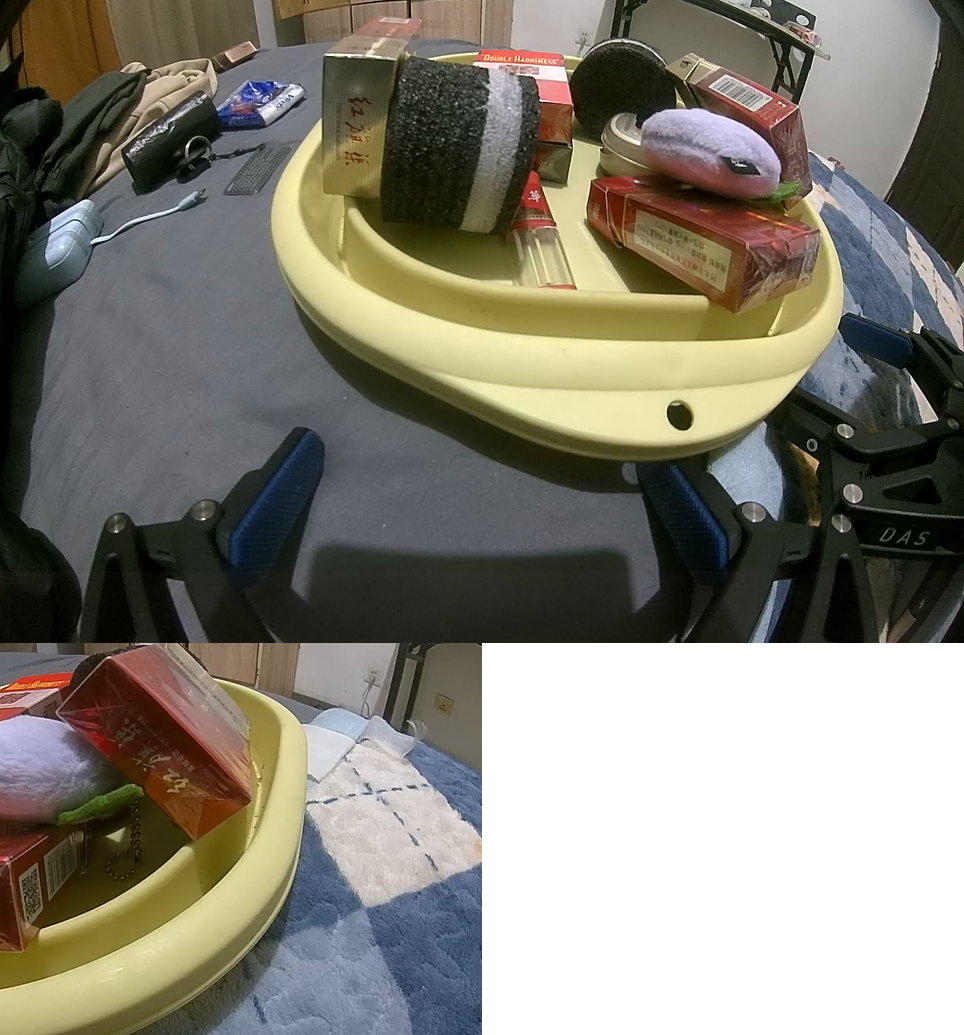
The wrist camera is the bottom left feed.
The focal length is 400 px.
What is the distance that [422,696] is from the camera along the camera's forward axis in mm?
1704

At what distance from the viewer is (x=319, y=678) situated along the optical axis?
1945 millimetres

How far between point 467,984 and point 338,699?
2052mm

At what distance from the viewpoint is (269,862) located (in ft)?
0.332

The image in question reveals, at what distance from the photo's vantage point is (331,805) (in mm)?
162

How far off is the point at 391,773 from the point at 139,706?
5.51 inches

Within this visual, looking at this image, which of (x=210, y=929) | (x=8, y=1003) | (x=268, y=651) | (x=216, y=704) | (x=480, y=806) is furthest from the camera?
(x=268, y=651)

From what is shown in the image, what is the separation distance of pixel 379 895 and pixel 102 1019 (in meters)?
0.094

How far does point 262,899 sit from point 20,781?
71mm

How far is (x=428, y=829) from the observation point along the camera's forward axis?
0.529ft

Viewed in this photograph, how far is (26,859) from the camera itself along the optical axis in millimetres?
82

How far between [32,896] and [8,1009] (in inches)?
1.16

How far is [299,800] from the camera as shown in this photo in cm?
12.4

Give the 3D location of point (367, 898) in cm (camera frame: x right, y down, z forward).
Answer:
(4.1, 1.7, 12.4)

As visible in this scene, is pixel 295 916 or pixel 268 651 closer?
pixel 295 916

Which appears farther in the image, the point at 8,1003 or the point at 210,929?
the point at 210,929

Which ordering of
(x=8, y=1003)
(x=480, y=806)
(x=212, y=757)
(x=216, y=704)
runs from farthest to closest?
1. (x=480, y=806)
2. (x=216, y=704)
3. (x=212, y=757)
4. (x=8, y=1003)

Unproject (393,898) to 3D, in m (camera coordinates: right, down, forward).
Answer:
(0.051, 0.017, 0.126)

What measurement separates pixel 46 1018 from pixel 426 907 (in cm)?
11.9

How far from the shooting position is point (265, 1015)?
90 millimetres

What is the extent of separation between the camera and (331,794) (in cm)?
17.0

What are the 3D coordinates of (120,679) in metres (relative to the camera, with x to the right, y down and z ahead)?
(-0.028, -0.043, 0.094)

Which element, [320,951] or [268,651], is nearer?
[320,951]
